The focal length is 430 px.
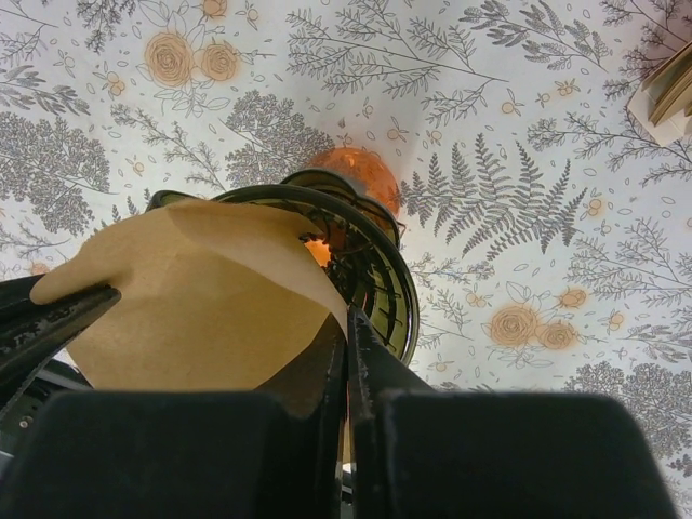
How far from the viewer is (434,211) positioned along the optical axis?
353 mm

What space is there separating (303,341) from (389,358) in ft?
0.224

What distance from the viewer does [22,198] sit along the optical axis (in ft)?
1.271

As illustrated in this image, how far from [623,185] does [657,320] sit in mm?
130

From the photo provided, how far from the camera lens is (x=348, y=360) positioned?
0.318 ft

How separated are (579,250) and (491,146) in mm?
116

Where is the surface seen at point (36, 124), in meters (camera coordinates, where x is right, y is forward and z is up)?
(-0.271, 0.361, 0.120)

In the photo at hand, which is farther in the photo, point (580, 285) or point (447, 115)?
point (580, 285)

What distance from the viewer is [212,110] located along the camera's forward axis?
342mm

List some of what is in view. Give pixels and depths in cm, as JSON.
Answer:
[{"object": "dark ribbed dripper", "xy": [398, 287], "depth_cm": 16.3}]

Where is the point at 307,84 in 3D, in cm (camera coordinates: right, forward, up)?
(-3.3, 32.7, 13.9)

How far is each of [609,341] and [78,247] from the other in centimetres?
50.1

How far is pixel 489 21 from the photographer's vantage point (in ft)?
0.983

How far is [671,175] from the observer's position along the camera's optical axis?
0.324 meters

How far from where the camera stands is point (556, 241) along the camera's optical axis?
35.2 cm

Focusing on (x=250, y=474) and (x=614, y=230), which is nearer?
(x=250, y=474)

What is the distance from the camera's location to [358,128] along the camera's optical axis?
0.335m

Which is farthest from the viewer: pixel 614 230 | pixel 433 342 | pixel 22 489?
pixel 433 342
